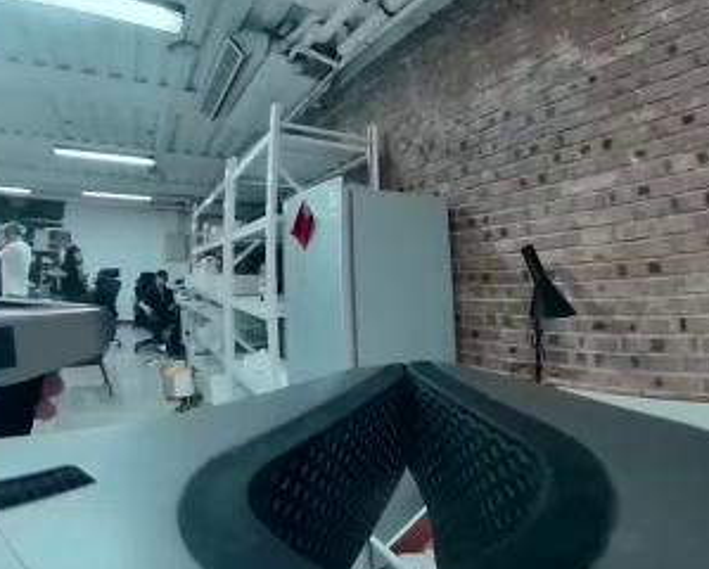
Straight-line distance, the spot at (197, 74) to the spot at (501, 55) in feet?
Roughly 8.6 feet in a straight line.

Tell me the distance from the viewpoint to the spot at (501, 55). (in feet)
It's about 3.9 feet away.

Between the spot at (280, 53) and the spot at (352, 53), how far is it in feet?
My estimate is 1.7 feet.

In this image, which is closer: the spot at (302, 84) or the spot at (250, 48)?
That's the spot at (250, 48).

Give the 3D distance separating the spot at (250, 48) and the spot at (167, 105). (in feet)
My estimate is 5.1 feet.

